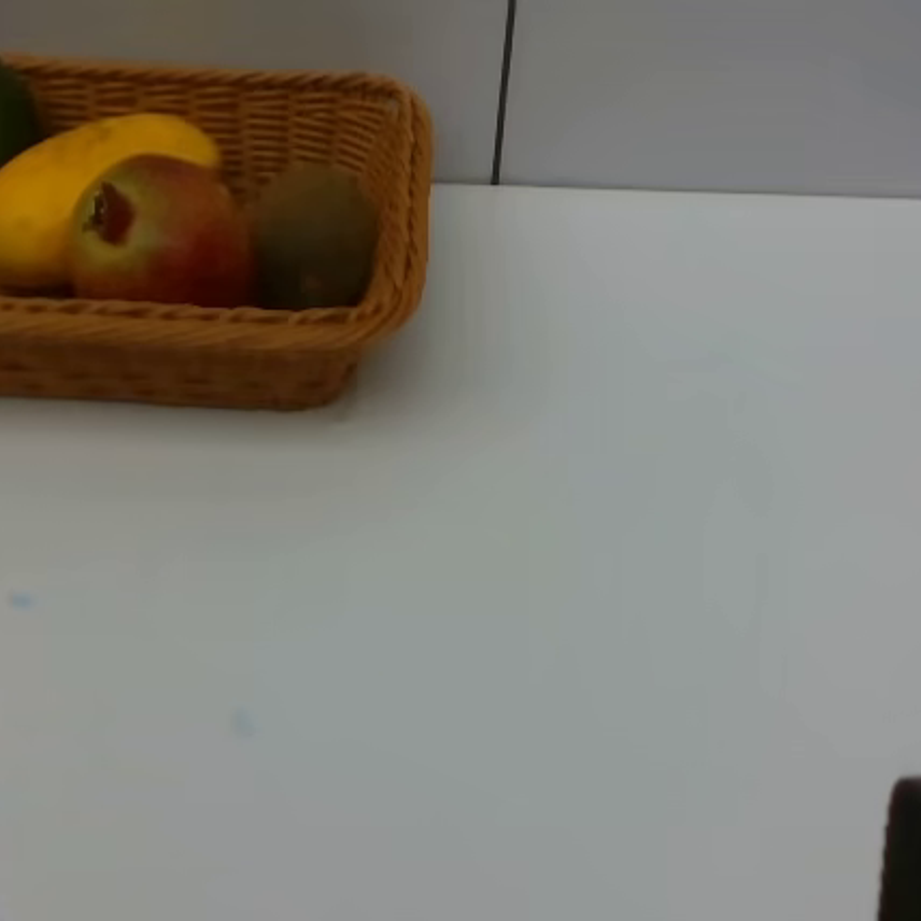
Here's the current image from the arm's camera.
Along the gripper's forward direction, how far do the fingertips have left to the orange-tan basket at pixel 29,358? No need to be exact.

Roughly 414 mm.

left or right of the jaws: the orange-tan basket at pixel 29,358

Left.

